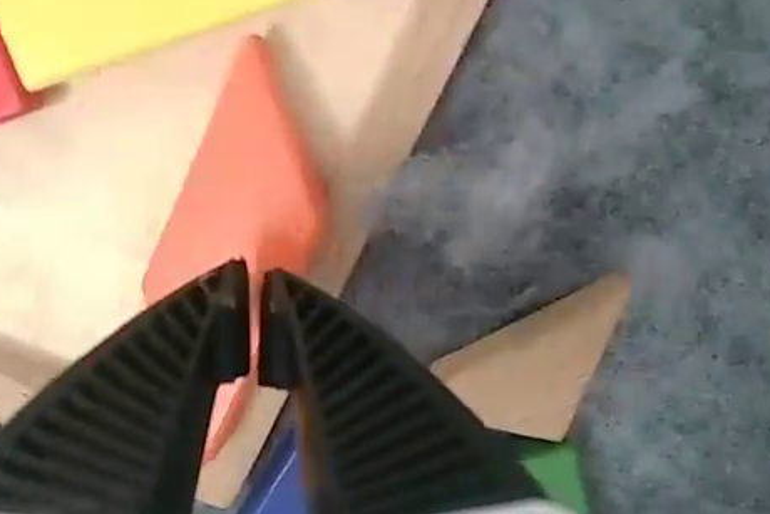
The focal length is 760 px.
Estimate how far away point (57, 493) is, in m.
0.079
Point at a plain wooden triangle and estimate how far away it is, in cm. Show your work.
Position in the image: (531, 369)
Edges: (526, 317), (574, 414)
Size in pixels = √((574 − 526)² + (414 − 317)²) = 108 px
Actual size ≈ 2.1 cm
Depth = focal length × actual size / size in pixels = 760 × 2.1 / 108 = 14.8 cm
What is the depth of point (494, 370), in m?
0.142
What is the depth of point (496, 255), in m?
0.146
